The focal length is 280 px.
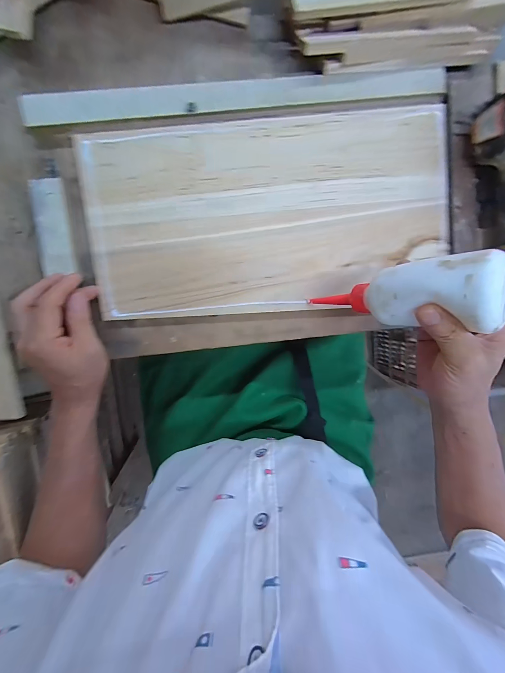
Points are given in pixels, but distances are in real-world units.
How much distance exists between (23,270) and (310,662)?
15.65 inches

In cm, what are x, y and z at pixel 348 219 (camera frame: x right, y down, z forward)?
(11.5, -14.1, 33.2)

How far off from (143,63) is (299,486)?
1.485 ft

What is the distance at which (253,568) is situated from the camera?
7.03 inches

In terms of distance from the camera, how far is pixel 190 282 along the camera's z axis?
0.322 m

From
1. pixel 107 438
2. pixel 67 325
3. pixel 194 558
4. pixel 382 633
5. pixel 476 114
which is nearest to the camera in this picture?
pixel 382 633

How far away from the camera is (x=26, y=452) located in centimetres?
35.2

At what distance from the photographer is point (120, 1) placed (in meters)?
0.290

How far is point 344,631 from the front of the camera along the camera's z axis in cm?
14.5

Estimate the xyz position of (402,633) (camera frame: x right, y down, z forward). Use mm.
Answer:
(78, 155, 145)

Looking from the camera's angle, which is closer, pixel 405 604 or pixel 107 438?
pixel 405 604

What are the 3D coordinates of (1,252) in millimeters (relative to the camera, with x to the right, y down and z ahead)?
(-271, -91, 299)

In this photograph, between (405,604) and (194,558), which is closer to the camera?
(405,604)

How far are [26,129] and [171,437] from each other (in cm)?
38.4

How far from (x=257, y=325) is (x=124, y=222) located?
0.614ft

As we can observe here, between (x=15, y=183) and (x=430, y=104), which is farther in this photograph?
(x=430, y=104)

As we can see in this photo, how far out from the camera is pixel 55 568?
26.7 centimetres

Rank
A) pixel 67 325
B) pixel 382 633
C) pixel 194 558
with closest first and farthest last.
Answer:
pixel 382 633, pixel 194 558, pixel 67 325

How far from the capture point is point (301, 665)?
13.6cm

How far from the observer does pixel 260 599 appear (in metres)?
0.163

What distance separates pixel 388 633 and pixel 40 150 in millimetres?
482

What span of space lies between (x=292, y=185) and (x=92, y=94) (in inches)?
8.75

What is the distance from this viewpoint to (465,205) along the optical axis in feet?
1.127
